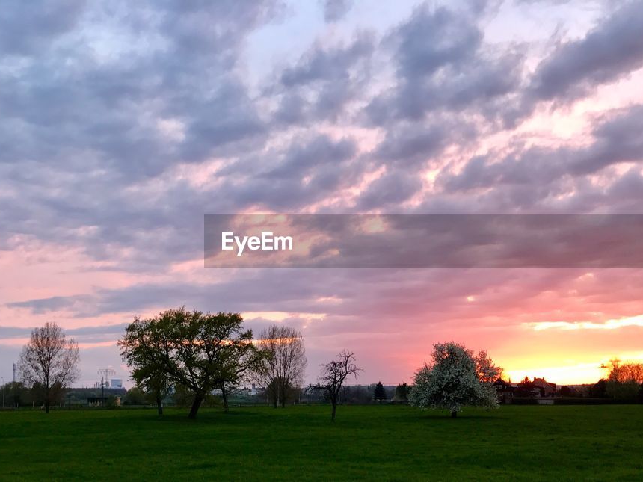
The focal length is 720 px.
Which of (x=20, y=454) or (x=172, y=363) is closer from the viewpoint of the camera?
(x=20, y=454)

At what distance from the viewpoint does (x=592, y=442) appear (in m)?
42.1

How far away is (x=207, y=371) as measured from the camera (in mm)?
75415

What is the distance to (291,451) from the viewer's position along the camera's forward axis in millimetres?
38764

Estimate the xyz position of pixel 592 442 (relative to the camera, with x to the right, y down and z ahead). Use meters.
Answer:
(15.96, 11.93, 41.62)

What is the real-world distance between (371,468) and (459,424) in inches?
1319

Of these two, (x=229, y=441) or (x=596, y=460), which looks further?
(x=229, y=441)

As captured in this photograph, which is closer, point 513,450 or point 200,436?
point 513,450

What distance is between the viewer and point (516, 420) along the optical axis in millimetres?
67847

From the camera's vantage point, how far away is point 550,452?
3680 centimetres

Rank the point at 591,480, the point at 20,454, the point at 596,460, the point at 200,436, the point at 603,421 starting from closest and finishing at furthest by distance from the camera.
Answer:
1. the point at 591,480
2. the point at 596,460
3. the point at 20,454
4. the point at 200,436
5. the point at 603,421

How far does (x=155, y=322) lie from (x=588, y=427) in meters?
45.4

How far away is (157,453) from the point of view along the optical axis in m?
38.2

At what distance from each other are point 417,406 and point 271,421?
1877cm

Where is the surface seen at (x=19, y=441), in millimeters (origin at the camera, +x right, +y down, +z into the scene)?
(-19969, 13286, 48099)

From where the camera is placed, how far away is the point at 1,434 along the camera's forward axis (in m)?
54.1

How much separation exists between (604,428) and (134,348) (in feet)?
158

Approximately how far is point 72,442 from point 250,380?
34.1 m

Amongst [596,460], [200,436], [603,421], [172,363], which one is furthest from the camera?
[172,363]

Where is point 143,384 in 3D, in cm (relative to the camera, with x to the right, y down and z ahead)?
(-1886, 1527, 7661)

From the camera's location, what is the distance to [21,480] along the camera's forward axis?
1128 inches

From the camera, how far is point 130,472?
100 feet

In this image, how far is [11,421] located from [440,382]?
4326 centimetres
